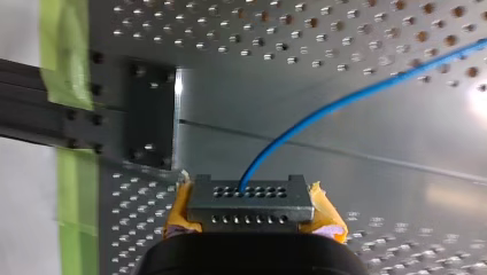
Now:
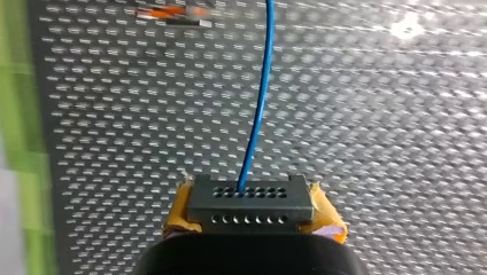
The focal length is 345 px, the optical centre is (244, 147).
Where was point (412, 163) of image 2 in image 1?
out of view
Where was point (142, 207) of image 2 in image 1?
out of view
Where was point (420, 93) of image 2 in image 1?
out of view
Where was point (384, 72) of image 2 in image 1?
out of view
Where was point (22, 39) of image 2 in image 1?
[96, 206]
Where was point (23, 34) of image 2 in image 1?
[98, 202]
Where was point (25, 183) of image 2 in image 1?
out of view
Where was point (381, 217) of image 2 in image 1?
out of view
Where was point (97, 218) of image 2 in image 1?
out of view
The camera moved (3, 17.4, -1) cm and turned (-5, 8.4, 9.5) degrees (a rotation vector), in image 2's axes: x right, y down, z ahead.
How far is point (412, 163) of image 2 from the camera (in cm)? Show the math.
Same point in image 1: out of view, so can't triangulate
Depth ≈ 38.5 cm
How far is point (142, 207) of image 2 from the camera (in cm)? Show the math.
Same point in image 1: out of view, so can't triangulate
Depth ≈ 42.3 cm
